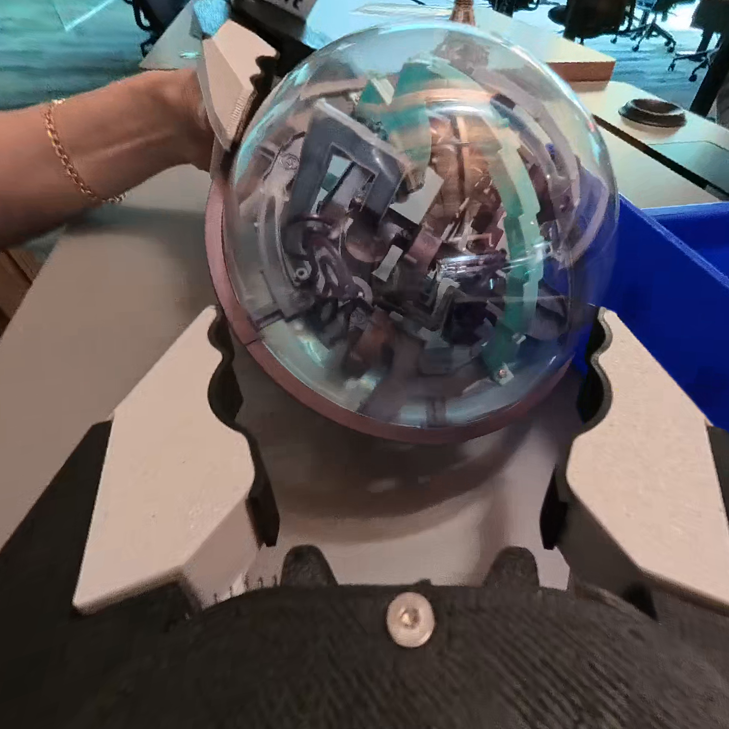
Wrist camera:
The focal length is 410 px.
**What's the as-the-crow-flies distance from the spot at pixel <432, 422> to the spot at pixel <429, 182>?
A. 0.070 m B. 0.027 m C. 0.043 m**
A. 0.070 m

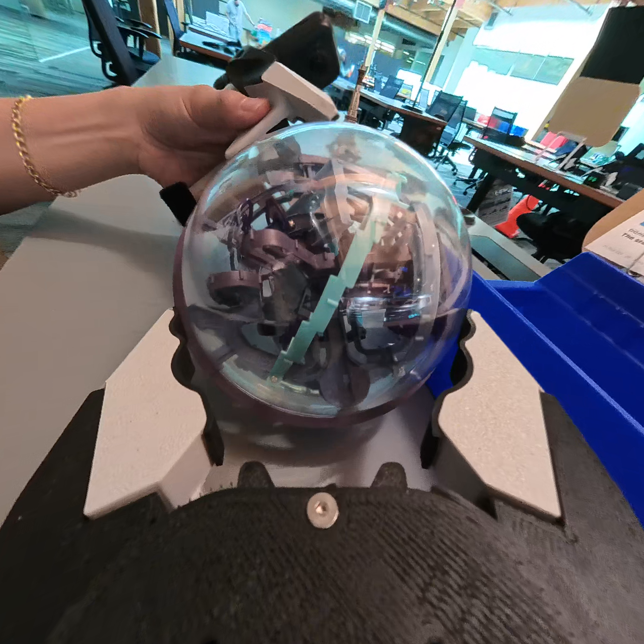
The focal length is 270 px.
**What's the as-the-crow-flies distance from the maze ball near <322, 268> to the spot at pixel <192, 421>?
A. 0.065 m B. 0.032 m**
A. 0.065 m

